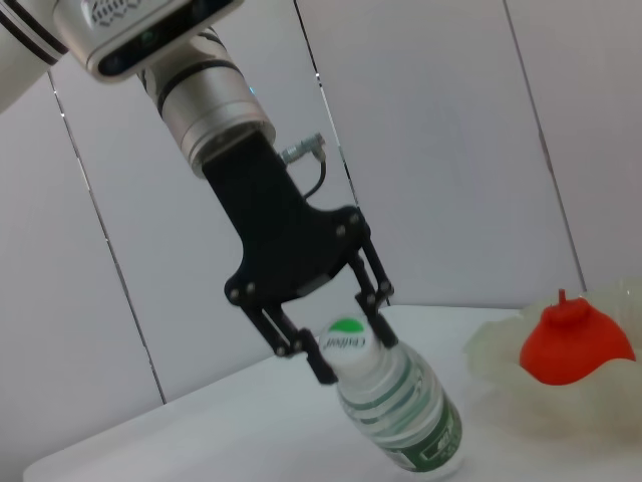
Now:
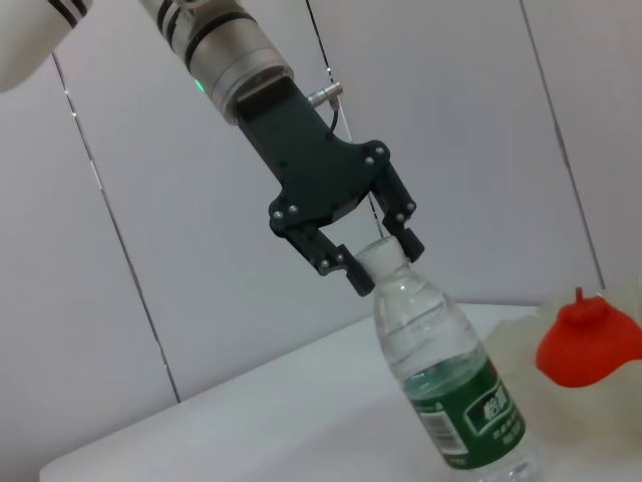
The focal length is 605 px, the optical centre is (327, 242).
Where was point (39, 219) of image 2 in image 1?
[26, 219]
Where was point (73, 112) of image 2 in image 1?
[62, 113]
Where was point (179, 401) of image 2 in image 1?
[164, 402]
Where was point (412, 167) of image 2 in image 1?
[399, 171]
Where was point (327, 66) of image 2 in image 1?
[316, 71]
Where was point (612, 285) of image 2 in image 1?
[594, 288]
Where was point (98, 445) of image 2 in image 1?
[84, 446]
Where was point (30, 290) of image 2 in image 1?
[16, 291]
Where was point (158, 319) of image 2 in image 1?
[145, 321]
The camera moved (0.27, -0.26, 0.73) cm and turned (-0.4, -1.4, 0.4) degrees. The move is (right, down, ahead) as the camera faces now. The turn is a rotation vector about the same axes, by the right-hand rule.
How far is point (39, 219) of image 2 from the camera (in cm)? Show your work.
Match in image 1: (26, 219)
Lens distortion: small
With the camera's turn undone = (26, 219) rotated by (0.4, 1.4, -0.4) degrees = (44, 217)
Parallax in x = 44 - 39 = 5 px, too small to triangulate
Depth ~ 81.4 cm
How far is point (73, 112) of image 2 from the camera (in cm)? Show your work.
Match in image 1: (62, 113)
Lens distortion: small
With the camera's turn undone = (62, 113) rotated by (0.4, 1.4, -0.4) degrees = (78, 112)
Parallax in x = 78 - 73 = 5 px, too small to triangulate
Depth ~ 84.0 cm
